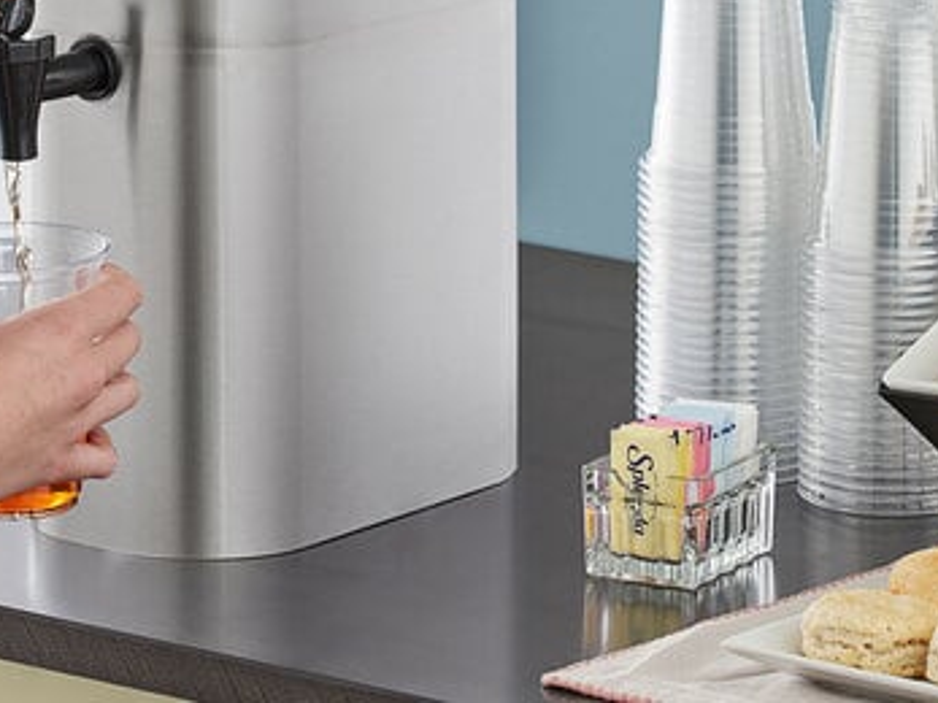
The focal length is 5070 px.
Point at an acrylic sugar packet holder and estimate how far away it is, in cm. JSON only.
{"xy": [679, 520], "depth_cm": 238.9}
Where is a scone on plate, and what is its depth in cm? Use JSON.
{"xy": [871, 631], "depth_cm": 223.9}
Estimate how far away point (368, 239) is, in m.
2.498
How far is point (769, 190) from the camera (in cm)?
254.1
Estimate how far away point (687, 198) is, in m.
2.553
